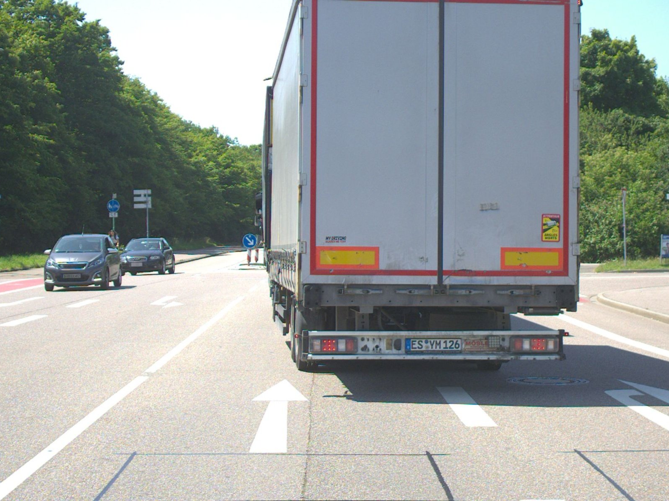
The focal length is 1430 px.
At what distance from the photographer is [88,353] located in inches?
689

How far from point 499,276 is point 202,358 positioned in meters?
5.55

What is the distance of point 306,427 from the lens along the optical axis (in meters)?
11.2

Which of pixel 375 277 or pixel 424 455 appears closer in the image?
pixel 424 455

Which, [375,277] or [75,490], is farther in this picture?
[375,277]

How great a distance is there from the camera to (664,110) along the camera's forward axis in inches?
3071

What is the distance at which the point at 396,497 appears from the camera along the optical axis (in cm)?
829

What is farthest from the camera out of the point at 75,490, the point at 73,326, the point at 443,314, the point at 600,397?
the point at 73,326

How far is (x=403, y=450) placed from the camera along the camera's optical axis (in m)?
9.84

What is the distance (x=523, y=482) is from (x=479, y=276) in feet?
12.8

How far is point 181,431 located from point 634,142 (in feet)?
213

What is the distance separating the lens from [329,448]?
32.8ft

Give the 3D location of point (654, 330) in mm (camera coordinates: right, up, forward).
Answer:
(5056, -1261, 22629)

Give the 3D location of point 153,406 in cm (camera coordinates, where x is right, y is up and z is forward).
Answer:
(-153, -132, 1215)

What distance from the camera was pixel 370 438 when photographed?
10428 mm

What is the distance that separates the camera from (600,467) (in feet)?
30.1

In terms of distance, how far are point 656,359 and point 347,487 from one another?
32.0 ft

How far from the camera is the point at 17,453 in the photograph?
964 centimetres

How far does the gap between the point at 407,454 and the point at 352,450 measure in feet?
1.24

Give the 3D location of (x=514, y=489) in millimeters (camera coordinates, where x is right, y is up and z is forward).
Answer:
(1056, -1403, 8435)

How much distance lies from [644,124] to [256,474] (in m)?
67.7

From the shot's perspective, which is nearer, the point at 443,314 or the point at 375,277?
the point at 375,277

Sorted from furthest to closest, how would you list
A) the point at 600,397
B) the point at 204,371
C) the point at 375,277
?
the point at 204,371 → the point at 600,397 → the point at 375,277
